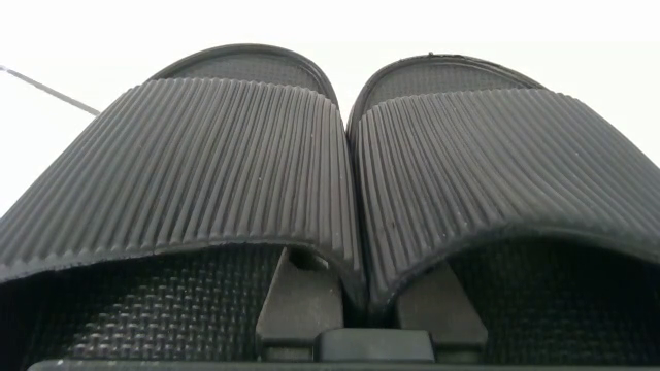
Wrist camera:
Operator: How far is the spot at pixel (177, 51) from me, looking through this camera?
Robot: Approximately 19.4 inches
